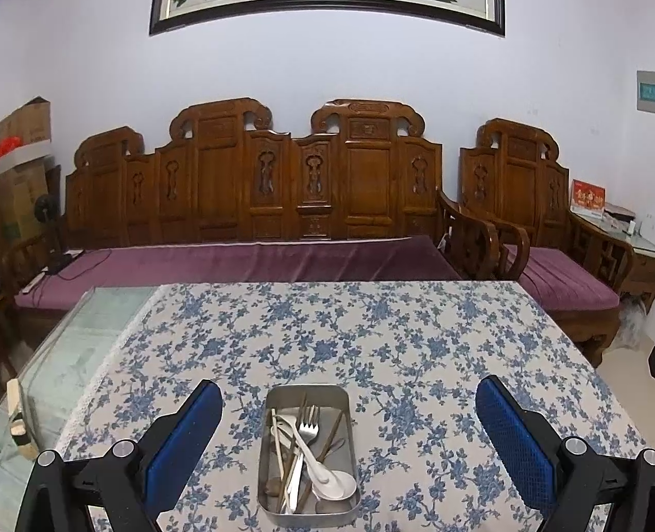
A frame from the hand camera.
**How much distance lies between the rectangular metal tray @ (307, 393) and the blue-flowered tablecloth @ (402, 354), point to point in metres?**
0.223 metres

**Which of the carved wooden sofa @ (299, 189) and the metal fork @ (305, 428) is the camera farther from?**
The carved wooden sofa

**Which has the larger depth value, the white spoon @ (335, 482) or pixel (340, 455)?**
Pixel (340, 455)

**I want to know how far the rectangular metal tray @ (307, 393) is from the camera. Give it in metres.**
0.462 metres

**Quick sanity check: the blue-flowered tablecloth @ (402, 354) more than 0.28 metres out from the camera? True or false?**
True

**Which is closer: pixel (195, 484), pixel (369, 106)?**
Pixel (195, 484)

